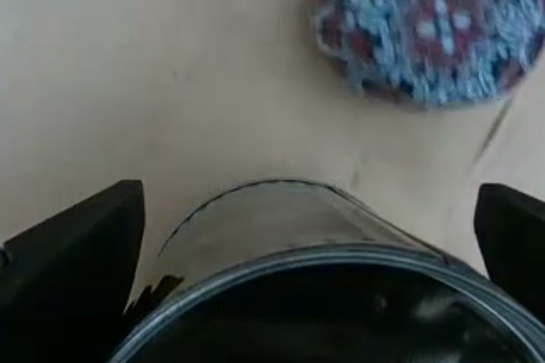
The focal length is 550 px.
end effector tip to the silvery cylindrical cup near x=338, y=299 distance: 3.1 cm
